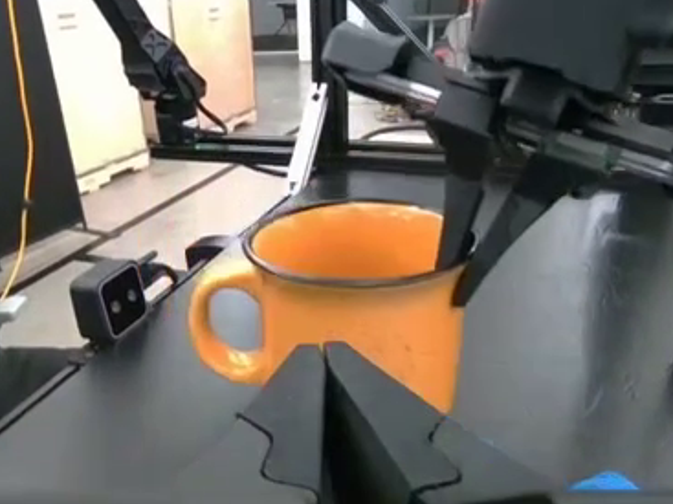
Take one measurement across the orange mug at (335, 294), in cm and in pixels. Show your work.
Physical size ≈ 12.5 cm
Edges: (202, 275), (463, 313)
Size in pixels = sqrt((463 - 202)^2 + (313 - 275)^2) = 264 px
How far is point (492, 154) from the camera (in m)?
0.242
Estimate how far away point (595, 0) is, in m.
0.197
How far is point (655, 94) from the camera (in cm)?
57.1
